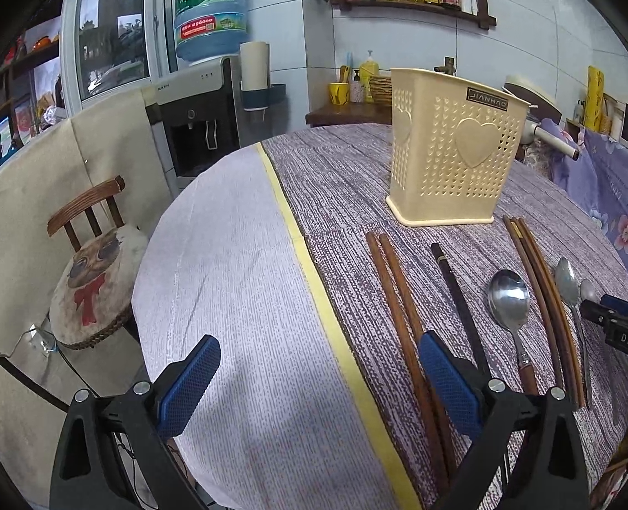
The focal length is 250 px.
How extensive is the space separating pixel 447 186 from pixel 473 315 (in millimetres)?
128

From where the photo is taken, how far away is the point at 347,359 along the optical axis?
143mm

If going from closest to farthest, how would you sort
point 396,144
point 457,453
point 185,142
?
point 457,453, point 396,144, point 185,142

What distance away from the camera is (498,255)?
7.98 inches

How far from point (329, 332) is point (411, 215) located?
0.490 ft

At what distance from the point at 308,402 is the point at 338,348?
1.58 inches

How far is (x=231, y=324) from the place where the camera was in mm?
166

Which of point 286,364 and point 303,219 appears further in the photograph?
point 303,219

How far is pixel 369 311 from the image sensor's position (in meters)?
0.169

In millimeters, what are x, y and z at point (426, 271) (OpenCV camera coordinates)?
(94, 13, 195)

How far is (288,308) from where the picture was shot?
17.4 centimetres

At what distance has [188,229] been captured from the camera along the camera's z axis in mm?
260

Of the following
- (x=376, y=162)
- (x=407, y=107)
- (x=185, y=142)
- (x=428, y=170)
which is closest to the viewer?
(x=407, y=107)

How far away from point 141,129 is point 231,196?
0.707 m

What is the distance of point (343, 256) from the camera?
0.213m

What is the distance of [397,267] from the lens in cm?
19.6

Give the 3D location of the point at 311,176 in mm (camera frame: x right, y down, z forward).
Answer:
(-4, -111, 341)

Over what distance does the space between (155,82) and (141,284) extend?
0.850 metres

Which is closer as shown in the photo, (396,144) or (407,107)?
(407,107)

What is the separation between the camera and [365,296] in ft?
0.586

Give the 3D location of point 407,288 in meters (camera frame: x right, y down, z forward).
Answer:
(0.071, 0.025, 0.180)

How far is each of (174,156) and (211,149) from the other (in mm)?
179

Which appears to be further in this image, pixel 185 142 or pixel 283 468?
pixel 185 142
